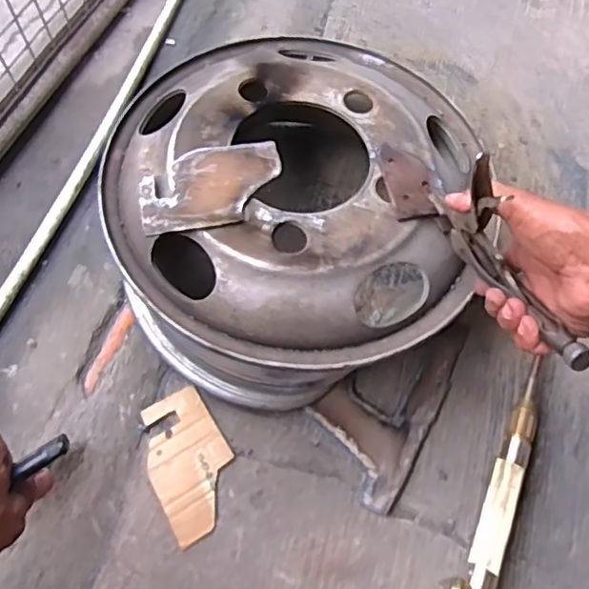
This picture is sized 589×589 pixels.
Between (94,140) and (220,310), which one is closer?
(220,310)

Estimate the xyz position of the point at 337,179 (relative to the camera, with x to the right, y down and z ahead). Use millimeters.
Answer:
(63, -176, 875)

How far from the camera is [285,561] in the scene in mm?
683

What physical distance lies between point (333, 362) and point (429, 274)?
0.421ft

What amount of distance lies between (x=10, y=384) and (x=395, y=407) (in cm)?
46.1

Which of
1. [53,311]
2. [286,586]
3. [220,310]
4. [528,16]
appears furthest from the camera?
[528,16]

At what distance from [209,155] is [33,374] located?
0.355 m

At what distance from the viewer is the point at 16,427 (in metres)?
0.695

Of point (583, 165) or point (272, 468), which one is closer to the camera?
point (272, 468)

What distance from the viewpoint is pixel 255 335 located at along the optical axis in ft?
1.885

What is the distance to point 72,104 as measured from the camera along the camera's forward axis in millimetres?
899

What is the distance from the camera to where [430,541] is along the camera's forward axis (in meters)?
0.699

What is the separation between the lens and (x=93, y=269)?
2.519 ft

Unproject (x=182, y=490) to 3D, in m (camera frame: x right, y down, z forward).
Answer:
(-0.128, 0.209, 0.696)

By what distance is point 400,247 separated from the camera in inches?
23.06

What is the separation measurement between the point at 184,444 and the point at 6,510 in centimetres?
34.4

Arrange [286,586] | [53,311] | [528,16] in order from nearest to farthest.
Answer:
[286,586], [53,311], [528,16]

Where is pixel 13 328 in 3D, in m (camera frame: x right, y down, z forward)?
(-0.365, 0.041, 0.750)

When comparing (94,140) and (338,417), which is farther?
(94,140)

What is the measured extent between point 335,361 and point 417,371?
215mm

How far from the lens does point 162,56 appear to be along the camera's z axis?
0.950 m

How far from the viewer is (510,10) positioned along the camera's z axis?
1.034 meters

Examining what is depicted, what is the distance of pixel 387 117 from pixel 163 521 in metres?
0.507
